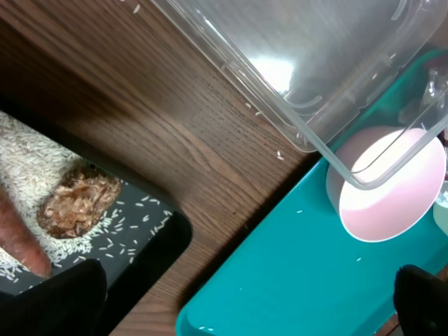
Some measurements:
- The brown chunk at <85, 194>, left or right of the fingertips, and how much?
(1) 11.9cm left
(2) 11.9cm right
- (1)
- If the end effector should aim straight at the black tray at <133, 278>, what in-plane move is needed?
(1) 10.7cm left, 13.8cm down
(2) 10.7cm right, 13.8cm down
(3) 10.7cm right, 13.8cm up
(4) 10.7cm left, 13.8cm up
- (1)
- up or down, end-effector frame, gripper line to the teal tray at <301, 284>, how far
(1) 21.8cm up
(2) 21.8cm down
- (2)
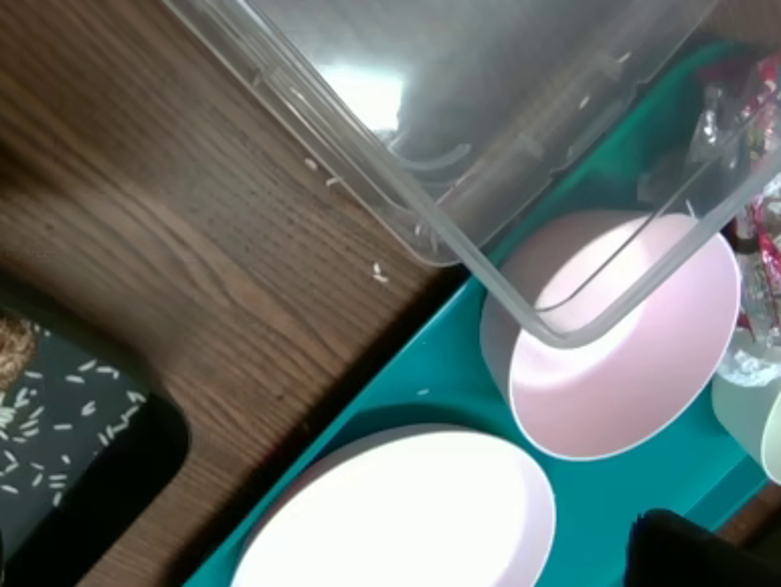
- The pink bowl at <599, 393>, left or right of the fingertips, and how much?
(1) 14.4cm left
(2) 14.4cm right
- (2)
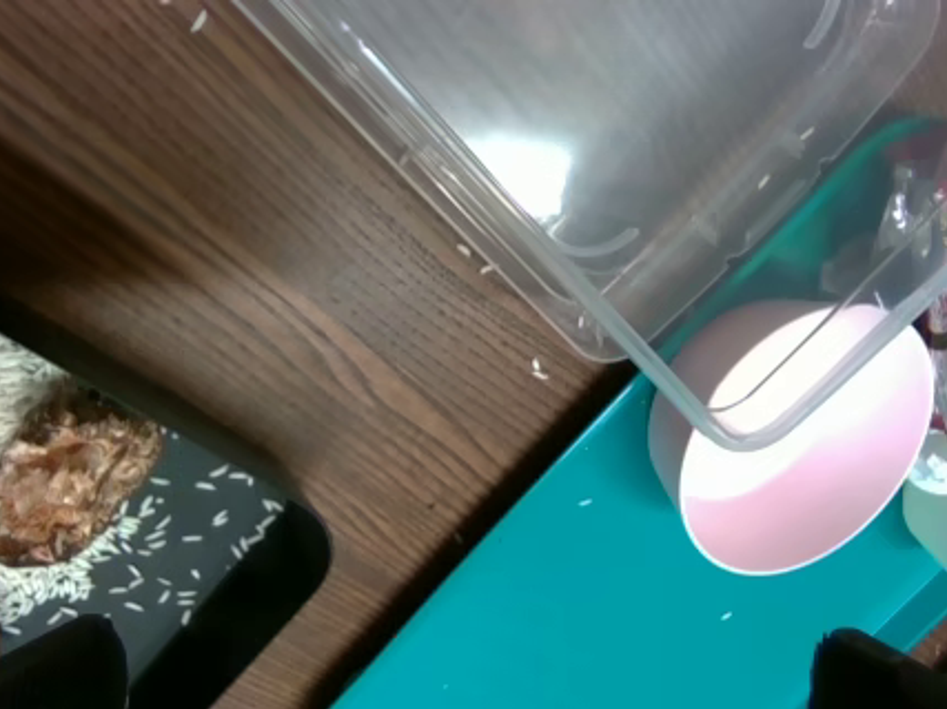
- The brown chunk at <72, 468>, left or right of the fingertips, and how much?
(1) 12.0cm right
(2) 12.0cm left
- (2)
